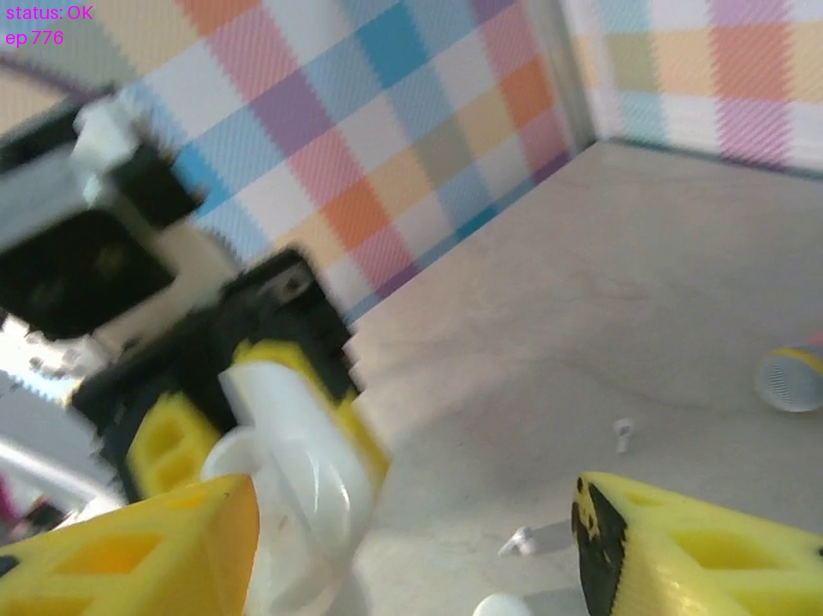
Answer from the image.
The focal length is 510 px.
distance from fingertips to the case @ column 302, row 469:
36 mm
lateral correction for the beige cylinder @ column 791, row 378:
right
